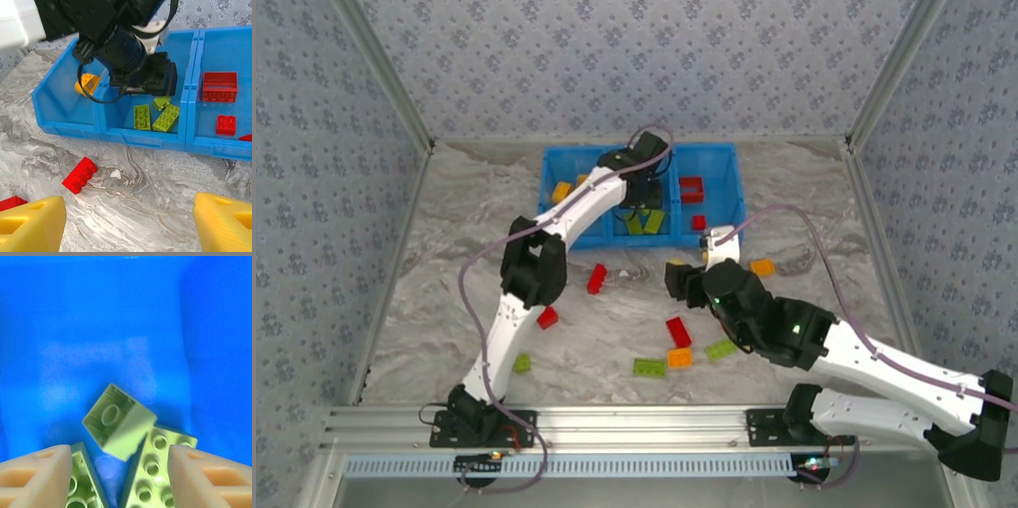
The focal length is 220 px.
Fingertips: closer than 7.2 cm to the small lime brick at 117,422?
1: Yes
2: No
1

